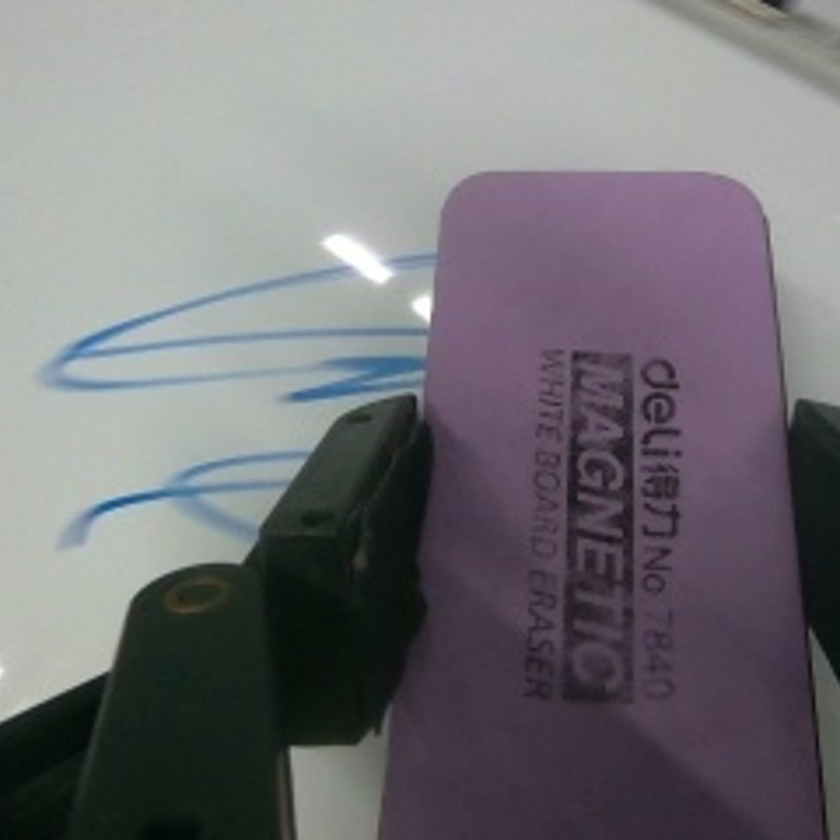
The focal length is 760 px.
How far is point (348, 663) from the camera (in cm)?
7.0
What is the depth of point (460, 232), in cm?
9.9
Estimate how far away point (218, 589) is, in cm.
6.6
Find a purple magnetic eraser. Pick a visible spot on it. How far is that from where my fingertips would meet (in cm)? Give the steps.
Where the fingertips would meet: pixel (587, 463), depth: about 11.2 cm
Purple magnetic eraser: pixel (603, 715), depth: about 7.9 cm
Forward = object depth - fingertip depth = 7.9 - 11.2 = -3.3 cm
Right of the fingertips: about -0.1 cm
Down from the fingertips: about 2.4 cm
Straight-line distance = sqrt(forward^2 + right^2 + down^2) = sqrt((-3.3)^2 + (-0.1)^2 + 2.4^2) = 4.1 cm
